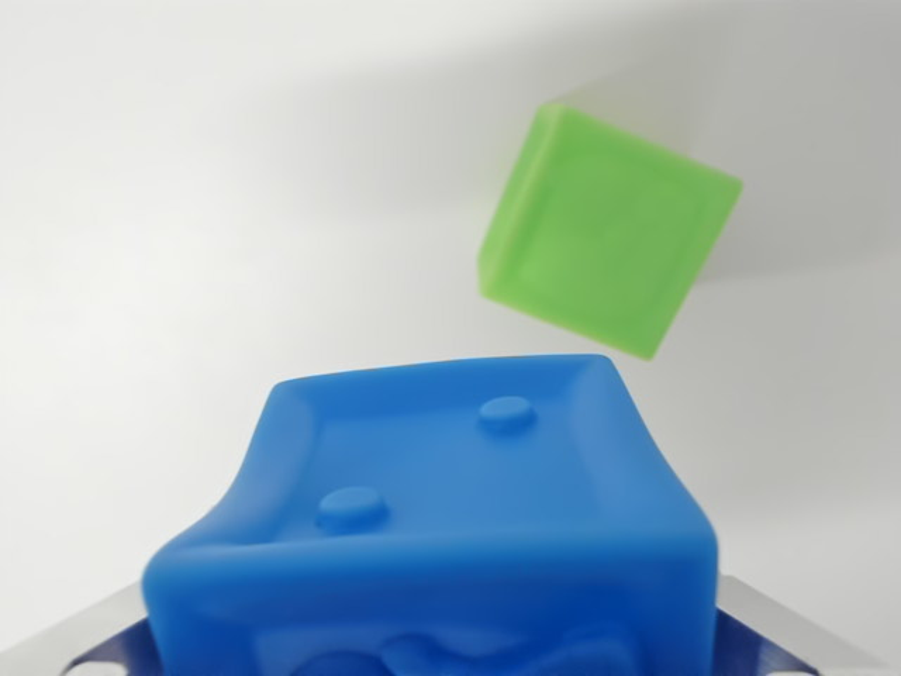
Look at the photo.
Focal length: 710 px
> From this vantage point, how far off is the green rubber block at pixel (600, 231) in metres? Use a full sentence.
The green rubber block at pixel (600, 231) is at a depth of 0.194 m.
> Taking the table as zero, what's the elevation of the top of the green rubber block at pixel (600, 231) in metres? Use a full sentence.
Measured up from the table, the highest point of the green rubber block at pixel (600, 231) is at 0.052 m.
